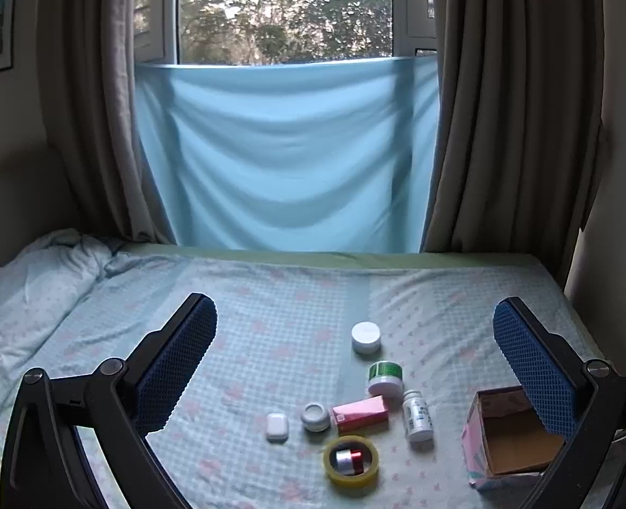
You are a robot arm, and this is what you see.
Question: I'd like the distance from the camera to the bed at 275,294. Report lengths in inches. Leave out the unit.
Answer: 37.4

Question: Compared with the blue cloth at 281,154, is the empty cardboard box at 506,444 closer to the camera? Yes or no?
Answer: yes

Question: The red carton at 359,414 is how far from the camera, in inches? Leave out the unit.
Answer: 22.6

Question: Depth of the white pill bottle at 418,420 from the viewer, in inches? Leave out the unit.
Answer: 21.1

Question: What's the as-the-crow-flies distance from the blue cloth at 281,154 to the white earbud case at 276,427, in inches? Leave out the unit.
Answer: 36.6

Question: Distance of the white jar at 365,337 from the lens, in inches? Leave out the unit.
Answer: 29.2

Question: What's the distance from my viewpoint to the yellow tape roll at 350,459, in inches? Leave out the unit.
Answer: 19.2

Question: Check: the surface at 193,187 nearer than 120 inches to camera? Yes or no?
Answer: yes

